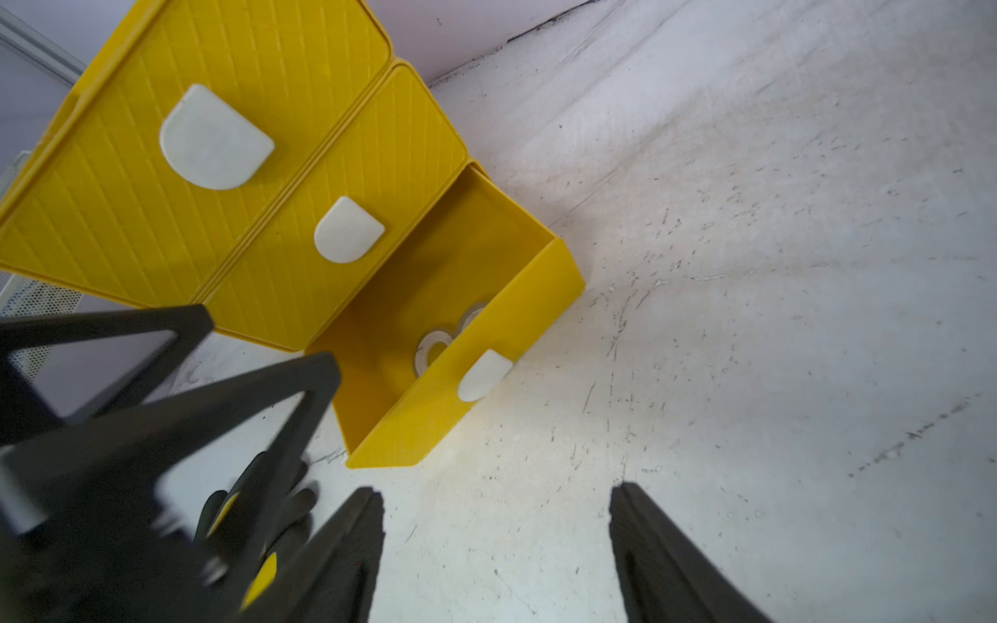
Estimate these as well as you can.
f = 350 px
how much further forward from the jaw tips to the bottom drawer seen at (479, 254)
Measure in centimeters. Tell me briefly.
Roughly 23cm ahead of the tips.

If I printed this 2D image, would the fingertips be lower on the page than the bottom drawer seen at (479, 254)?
Yes.

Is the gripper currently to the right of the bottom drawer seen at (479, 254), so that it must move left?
Yes

